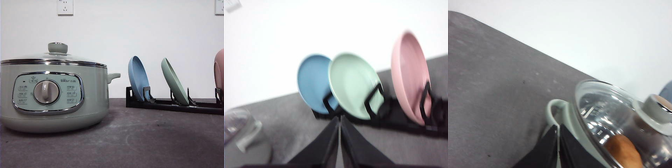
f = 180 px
the potato at (624,153) camera distance ... 11.0 inches
sensor-to-spot at (536,49) distance ... 29.9 inches
the spot at (618,64) to the spot at (596,104) depth separation ... 16.8 inches
the spot at (488,61) range from camera ... 19.9 inches
the spot at (671,2) depth ... 26.7 inches
the spot at (499,28) depth (from camera) ... 28.2 inches
d(the potato at (624,153), the spot at (618,64)) ... 22.5 inches
